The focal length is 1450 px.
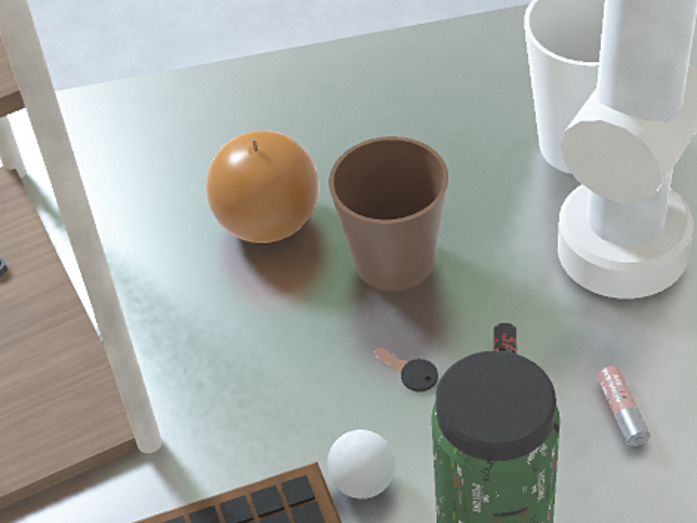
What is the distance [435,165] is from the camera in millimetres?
931

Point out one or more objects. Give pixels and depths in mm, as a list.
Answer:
- ball (361, 464): 834 mm
- key (412, 371): 915 mm
- cup (391, 193): 969 mm

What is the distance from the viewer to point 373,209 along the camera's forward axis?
3.198 feet

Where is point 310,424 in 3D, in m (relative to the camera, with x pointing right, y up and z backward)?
(-0.024, -0.101, -0.898)

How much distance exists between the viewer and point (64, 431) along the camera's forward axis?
0.89 metres

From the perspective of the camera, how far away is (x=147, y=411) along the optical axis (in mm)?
863

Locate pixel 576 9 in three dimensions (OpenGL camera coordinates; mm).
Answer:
(152, 169, -990)

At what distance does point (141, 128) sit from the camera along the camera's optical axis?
1.08 metres

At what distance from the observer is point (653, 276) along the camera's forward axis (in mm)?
925

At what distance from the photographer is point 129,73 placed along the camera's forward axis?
2322 mm

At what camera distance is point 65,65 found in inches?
92.35
